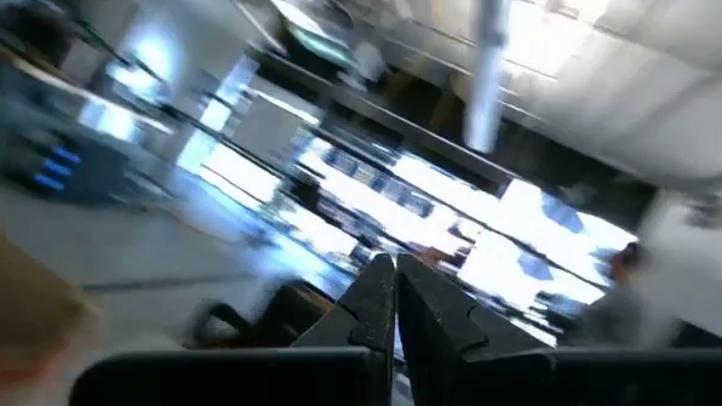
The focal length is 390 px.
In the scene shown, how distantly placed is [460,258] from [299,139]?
8.022 ft

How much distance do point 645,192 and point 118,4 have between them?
573.3 cm

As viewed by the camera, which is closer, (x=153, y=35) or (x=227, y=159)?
(x=153, y=35)

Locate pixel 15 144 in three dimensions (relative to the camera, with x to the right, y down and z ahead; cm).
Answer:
(-254.4, -42.7, 283.9)

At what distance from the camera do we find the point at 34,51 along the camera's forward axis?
2.799 m

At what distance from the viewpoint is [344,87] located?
4.962 metres

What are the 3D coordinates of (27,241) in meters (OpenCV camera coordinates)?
(-2.008, 0.234, 2.321)

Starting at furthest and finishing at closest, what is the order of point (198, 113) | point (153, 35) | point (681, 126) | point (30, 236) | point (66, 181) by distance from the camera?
1. point (198, 113)
2. point (153, 35)
3. point (681, 126)
4. point (66, 181)
5. point (30, 236)

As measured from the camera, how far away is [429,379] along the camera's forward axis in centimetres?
7.3

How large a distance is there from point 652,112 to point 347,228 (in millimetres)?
3239

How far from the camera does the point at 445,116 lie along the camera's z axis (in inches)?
187.87

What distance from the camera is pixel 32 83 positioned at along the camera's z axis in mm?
2810

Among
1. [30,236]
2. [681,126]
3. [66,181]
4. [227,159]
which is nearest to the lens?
[30,236]

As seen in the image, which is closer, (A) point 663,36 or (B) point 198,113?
(A) point 663,36

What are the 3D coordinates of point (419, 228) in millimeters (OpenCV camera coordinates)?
(701, 305, 4702)

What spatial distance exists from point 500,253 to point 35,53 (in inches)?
183.22

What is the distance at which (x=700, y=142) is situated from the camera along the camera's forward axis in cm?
339.0

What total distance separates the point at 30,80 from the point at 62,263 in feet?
4.801

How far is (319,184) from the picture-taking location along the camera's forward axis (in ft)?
16.113

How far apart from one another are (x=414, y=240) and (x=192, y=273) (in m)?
2.519

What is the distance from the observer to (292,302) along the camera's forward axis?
66.3 centimetres

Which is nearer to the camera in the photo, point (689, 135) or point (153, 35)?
point (689, 135)

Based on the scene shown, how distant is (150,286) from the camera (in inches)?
104.42
